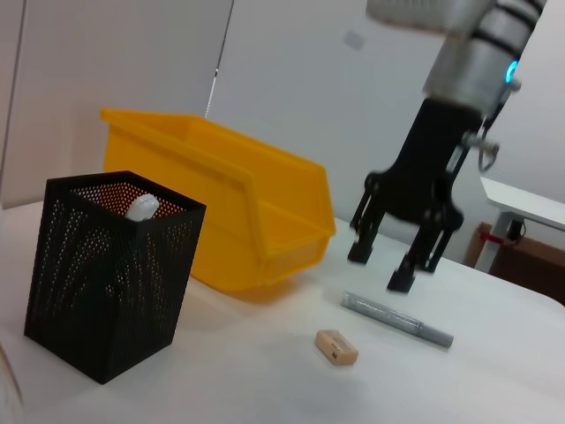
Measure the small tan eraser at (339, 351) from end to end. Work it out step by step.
Actual size ≈ 3.8 cm
Edges: (319, 331), (352, 364)
Size in the image = sqrt((352 - 319)^2 + (364 - 331)^2) = 47 px
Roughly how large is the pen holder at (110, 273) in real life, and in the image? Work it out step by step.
Actual size ≈ 13.9 cm
Edges: (84, 373), (131, 173)
Size in the image = sqrt((131 - 84)^2 + (373 - 173)^2) = 205 px
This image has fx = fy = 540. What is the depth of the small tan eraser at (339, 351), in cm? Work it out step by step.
Distance = focal length * actual size / size in the image = 540 * 3.8 / 47 = 43.7 cm
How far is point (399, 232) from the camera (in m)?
0.851
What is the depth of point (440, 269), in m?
0.736
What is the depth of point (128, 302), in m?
0.325
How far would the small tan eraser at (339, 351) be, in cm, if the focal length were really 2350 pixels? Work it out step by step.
Distance = focal length * actual size / size in the image = 2350 * 3.8 / 47 = 190.0 cm
